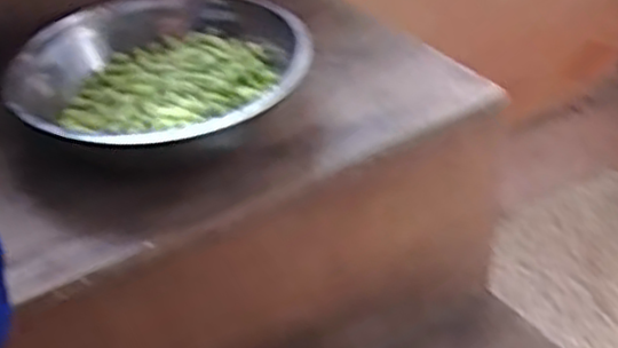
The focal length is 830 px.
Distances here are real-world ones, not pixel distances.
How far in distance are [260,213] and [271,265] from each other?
0.188 ft

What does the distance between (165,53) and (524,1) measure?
2.581 ft

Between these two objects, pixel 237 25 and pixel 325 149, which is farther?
pixel 237 25

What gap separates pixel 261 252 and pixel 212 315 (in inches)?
2.57

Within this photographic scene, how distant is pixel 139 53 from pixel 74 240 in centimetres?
20.8

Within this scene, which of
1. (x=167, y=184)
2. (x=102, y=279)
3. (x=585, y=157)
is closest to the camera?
(x=102, y=279)

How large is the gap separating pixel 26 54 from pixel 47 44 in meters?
0.02

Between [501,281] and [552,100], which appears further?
[552,100]

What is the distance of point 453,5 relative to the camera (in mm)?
1291

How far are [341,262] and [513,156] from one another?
0.81m

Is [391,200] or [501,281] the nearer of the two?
[391,200]

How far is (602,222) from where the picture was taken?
52.31 inches

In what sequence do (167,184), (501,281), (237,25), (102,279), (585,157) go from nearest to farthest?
(102,279), (167,184), (237,25), (501,281), (585,157)

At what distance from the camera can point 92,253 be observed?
0.59m

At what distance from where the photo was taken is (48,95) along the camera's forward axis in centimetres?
75.5

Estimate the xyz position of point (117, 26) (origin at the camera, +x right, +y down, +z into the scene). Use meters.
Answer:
(-0.176, -0.135, 0.751)

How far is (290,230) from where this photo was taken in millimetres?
662

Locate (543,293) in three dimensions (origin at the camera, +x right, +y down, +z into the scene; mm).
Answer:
(333, 170, 1223)

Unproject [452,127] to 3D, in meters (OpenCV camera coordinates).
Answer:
(0.119, -0.039, 0.700)

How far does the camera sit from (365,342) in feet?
2.56

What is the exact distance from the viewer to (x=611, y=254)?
50.27 inches

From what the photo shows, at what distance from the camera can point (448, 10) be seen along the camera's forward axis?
50.82 inches

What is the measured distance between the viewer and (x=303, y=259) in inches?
27.16
